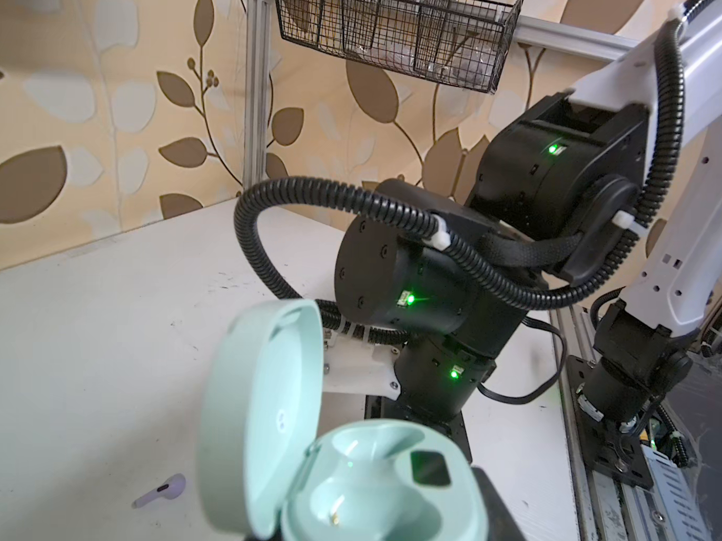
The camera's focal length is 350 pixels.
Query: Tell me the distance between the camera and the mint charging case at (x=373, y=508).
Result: About 6.9 cm.
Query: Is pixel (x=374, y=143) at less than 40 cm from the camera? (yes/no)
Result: No.
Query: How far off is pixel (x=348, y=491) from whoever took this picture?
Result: About 7.1 cm.
